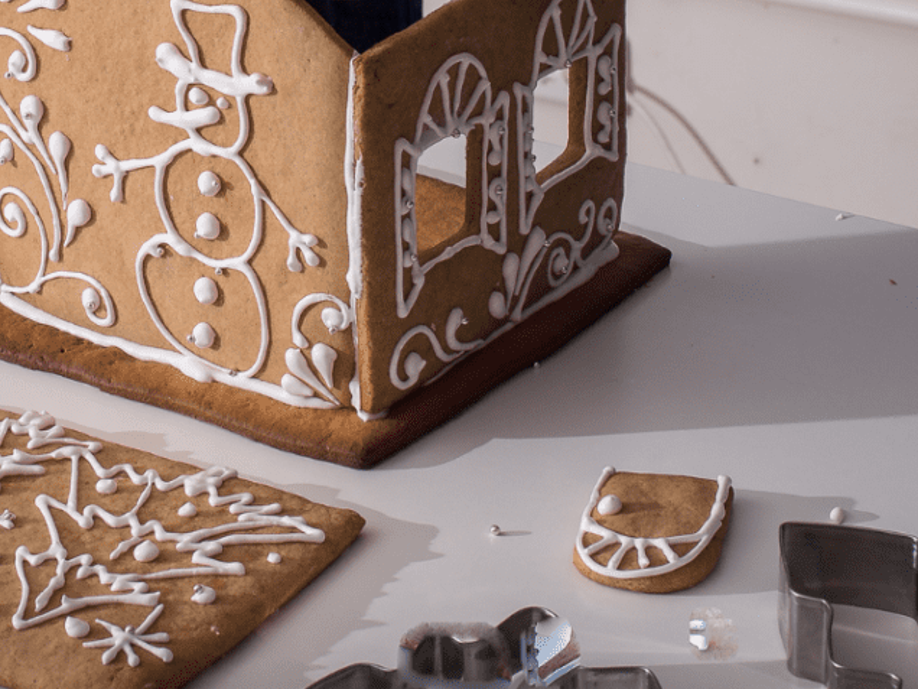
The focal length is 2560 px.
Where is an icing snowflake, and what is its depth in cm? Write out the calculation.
Pixel: (132, 642)
Endpoints: (84, 644), (169, 637)
Apparent size = √((169 − 84)² + (644 − 637)²) = 85 px
True size ≈ 2.4 cm
Distance = focal length × true size ÷ apparent size = 2560 × 2.4 ÷ 85 = 72.3 cm
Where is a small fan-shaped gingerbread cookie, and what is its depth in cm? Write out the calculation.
Pixel: (653, 530)
Endpoints: (576, 546), (729, 513)
Apparent size = √((729 − 576)² + (546 − 513)²) = 157 px
True size ≈ 4.7 cm
Distance = focal length × true size ÷ apparent size = 2560 × 4.7 ÷ 157 = 76.6 cm
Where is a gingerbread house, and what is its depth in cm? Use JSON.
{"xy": [287, 197], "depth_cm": 82.9}
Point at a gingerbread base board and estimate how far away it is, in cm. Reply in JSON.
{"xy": [270, 415], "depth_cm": 83.8}
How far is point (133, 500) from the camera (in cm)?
78.6
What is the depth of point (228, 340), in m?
0.858
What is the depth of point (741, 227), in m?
0.946
